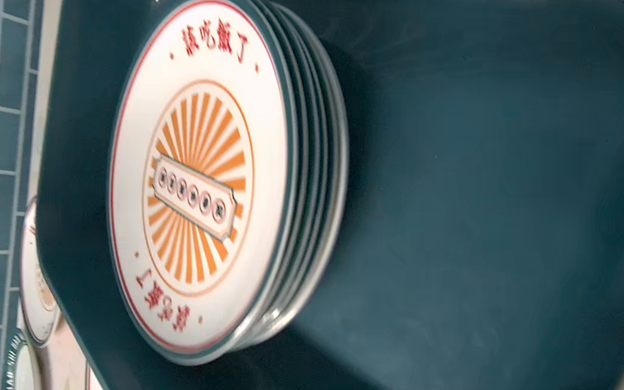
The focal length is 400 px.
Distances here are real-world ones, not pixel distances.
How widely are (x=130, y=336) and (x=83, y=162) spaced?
0.486ft

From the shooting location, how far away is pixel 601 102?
141 millimetres

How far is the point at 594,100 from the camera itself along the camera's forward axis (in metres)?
0.142

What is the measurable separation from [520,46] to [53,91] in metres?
0.305

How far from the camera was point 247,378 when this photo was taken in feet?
0.729

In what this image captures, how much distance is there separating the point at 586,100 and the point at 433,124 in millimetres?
49

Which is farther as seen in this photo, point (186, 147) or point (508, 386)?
point (186, 147)

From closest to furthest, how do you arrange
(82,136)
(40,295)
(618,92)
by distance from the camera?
(618,92) → (82,136) → (40,295)

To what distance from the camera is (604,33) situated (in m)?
0.140

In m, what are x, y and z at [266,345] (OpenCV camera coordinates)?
(-0.027, 0.081, 0.225)

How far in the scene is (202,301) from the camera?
0.642 feet

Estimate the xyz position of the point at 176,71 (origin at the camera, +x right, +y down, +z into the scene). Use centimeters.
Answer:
(-7.8, -6.5, 22.6)

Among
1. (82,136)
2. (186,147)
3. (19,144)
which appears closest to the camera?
(186,147)

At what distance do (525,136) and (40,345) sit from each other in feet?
1.955

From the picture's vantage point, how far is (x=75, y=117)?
303 mm

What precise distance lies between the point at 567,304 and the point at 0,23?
2.447ft

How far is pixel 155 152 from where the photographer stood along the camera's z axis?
0.786 feet

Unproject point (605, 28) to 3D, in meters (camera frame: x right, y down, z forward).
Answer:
(0.089, -0.047, 0.140)

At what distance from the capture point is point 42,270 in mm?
283

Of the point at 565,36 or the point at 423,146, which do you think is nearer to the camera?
the point at 565,36

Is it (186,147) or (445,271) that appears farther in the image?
(186,147)

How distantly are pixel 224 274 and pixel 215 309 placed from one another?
0.055ft

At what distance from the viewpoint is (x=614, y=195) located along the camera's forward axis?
13.7cm
